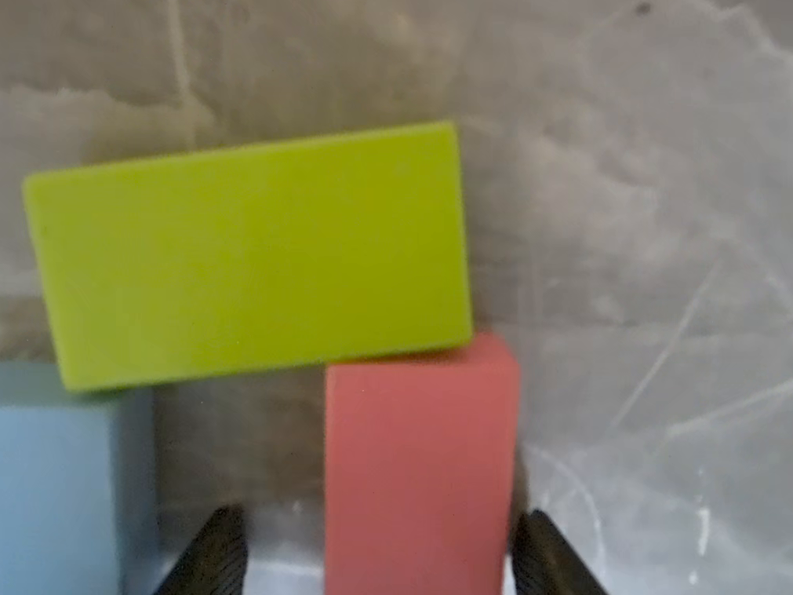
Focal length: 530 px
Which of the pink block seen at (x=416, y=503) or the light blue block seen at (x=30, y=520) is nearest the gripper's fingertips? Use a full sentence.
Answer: When the pink block seen at (x=416, y=503) and the light blue block seen at (x=30, y=520) are compared by distance to the fingertips, the closer is the pink block.
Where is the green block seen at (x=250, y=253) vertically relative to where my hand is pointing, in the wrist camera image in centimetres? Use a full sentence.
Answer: Viewed through the wrist-mounted camera, the green block seen at (x=250, y=253) is displaced vertically from the gripper's boresight by 5.3 cm up.
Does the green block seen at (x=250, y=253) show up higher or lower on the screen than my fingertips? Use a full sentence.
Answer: The green block seen at (x=250, y=253) is higher in the 2D image.
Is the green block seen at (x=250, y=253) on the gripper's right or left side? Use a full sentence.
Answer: Relative to the gripper, the green block seen at (x=250, y=253) is on the left.
